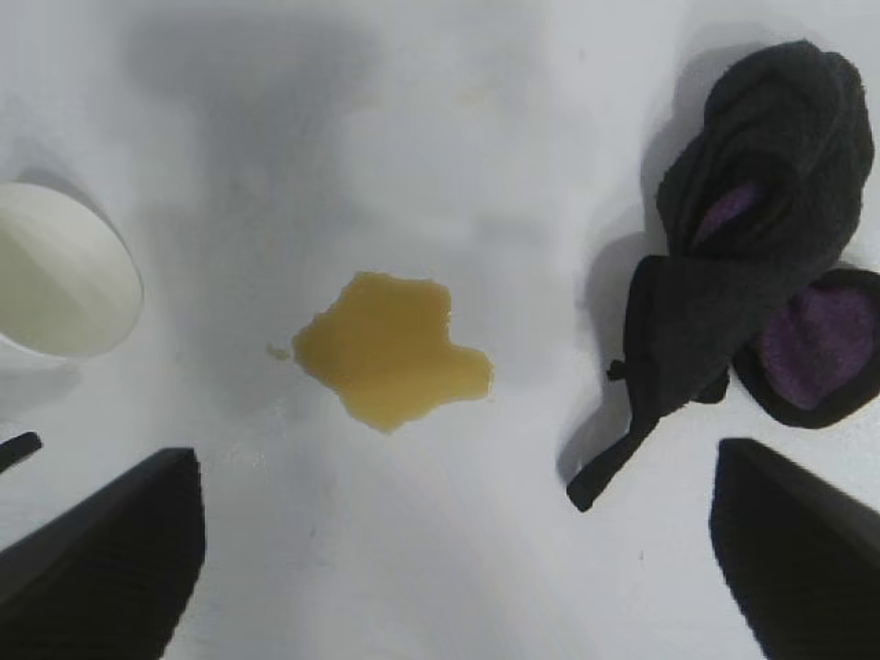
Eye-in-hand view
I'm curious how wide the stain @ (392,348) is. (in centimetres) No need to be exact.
6 centimetres.
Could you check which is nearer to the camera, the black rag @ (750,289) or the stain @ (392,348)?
The black rag.
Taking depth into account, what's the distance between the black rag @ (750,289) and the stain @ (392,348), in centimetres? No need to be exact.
13 centimetres.
